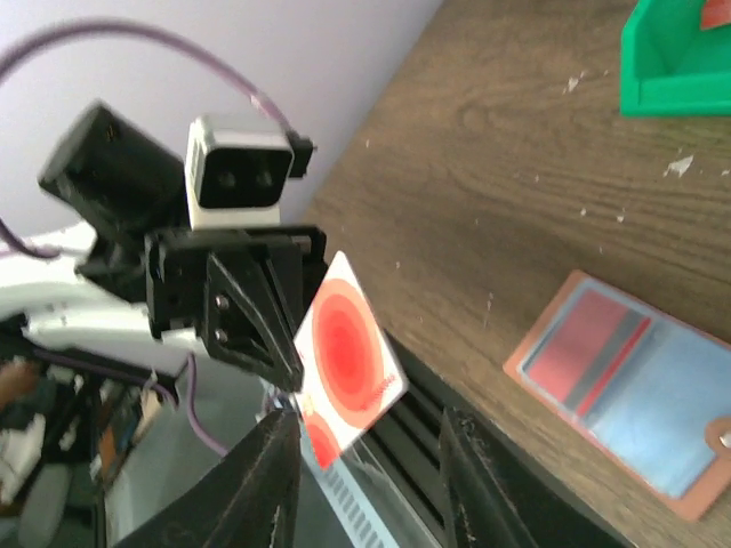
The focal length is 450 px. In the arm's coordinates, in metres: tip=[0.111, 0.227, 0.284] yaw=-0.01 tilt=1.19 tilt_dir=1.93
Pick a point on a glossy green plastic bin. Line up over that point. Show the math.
Glossy green plastic bin: pixel (676, 63)
Going straight down, the gripper lands at: (681, 532)
Offset right in the picture ~ 0.123 m
Offset up in the picture ~ 0.343 m
Picture right, in the arm's axes = (cos(yaw), sin(yaw)) = (cos(-0.01), sin(-0.01)) = (1.000, -0.010)
Picture up, in the arm's axes = (-sin(yaw), cos(yaw)) = (0.010, 1.000)
Move = offset right * picture right + offset up * picture up = 0.123 * (1.000, -0.010) + 0.343 * (0.010, 1.000) = (0.126, 0.342) m
Target = tip + move = (0.111, 0.227) + (0.126, 0.342) = (0.237, 0.569) m
Length of the move = sqrt(0.126**2 + 0.342**2) = 0.364 m
Lined up already (within 0.02 m)? 0.364 >= 0.02, so no
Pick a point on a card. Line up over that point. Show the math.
Card: pixel (354, 381)
Going straight down, the gripper lands at: (681, 532)
Offset right in the picture ~ -0.038 m
Offset up in the picture ~ 0.033 m
Picture right, in the arm's axes = (cos(yaw), sin(yaw)) = (cos(-0.01), sin(-0.01)) = (1.000, -0.010)
Picture up, in the arm's axes = (-sin(yaw), cos(yaw)) = (0.010, 1.000)
Move = offset right * picture right + offset up * picture up = -0.038 * (1.000, -0.010) + 0.033 * (0.010, 1.000) = (-0.038, 0.033) m
Target = tip + move = (0.111, 0.227) + (-0.038, 0.033) = (0.073, 0.260) m
Length of the move = sqrt((-0.038)**2 + 0.033**2) = 0.050 m
Lined up already (within 0.02 m)? 0.050 >= 0.02, so no
